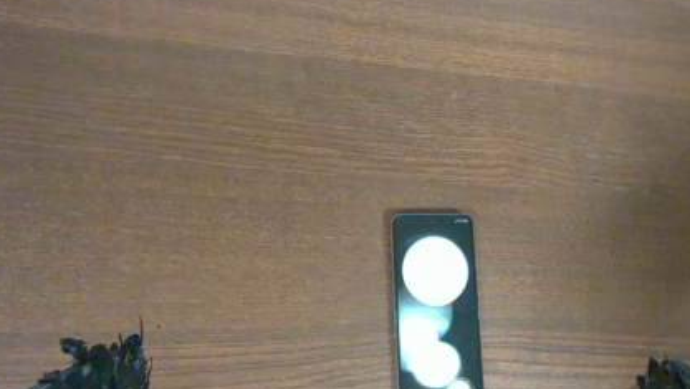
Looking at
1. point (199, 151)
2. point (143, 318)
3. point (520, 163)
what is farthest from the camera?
point (520, 163)

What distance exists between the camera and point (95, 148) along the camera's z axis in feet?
1.439

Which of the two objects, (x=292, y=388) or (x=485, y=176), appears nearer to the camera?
(x=292, y=388)

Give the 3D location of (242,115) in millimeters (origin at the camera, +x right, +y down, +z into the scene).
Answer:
(-84, -66, 459)

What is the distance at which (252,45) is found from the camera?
1.555 feet

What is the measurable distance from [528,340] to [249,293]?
9.29 inches

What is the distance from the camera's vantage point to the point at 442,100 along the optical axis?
48.6 centimetres

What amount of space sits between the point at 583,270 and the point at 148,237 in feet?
1.207

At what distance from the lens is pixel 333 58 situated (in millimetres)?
481

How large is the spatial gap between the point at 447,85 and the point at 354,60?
0.288ft

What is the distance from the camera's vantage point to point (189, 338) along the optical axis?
41.5cm

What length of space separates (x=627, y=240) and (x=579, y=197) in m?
0.061

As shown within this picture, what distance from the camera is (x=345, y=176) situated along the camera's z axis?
458 millimetres

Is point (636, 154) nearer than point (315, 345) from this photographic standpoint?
No

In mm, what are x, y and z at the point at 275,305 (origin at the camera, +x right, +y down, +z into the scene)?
(-53, 87, 428)

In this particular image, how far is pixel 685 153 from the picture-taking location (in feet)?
1.664

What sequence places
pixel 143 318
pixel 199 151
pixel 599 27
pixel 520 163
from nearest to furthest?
pixel 143 318 → pixel 199 151 → pixel 520 163 → pixel 599 27

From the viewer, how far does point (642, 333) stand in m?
0.459

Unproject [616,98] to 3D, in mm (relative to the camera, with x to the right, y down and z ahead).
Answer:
(272, -96, 511)

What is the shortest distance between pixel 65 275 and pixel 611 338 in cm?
44.7

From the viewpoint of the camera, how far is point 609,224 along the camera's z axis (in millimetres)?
479

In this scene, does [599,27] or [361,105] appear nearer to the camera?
[361,105]

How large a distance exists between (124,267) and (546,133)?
0.379 meters
